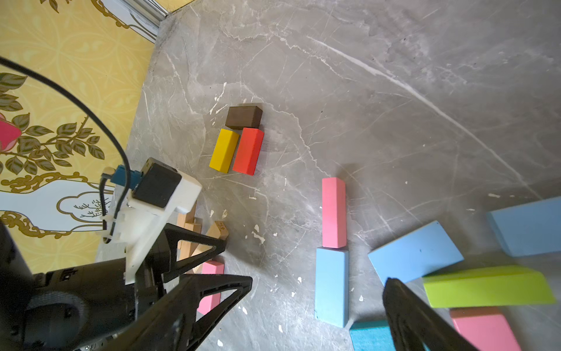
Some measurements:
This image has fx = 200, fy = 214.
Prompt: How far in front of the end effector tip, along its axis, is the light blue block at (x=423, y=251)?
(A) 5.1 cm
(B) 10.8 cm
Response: A

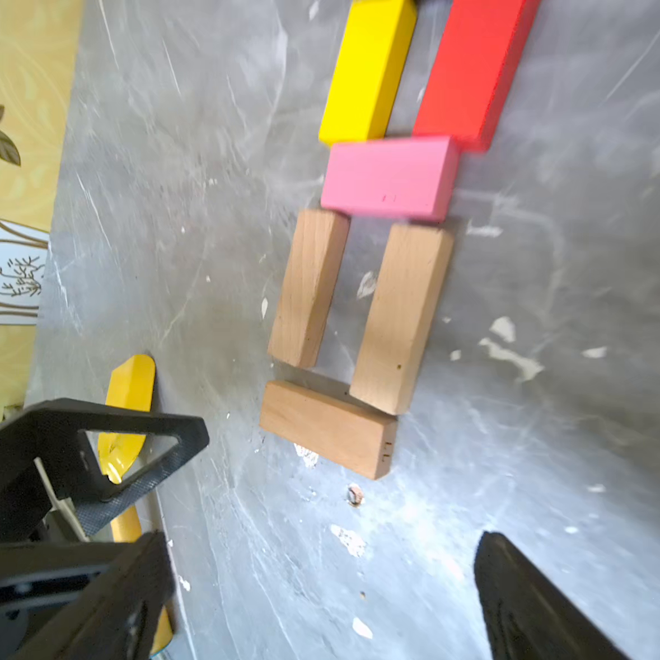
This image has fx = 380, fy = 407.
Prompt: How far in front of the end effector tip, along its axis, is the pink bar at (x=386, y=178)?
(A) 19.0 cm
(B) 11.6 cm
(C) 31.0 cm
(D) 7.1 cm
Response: B

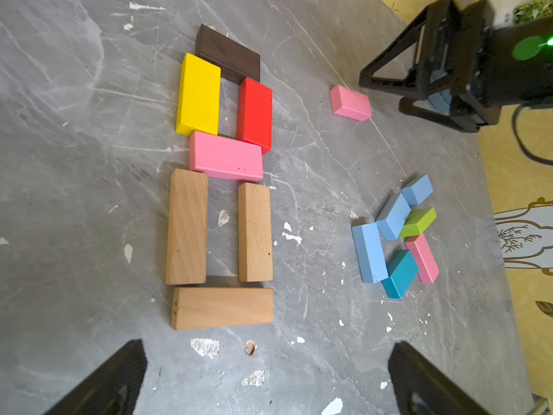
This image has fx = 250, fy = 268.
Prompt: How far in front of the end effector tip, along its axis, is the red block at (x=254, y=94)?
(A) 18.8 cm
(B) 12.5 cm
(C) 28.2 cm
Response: A

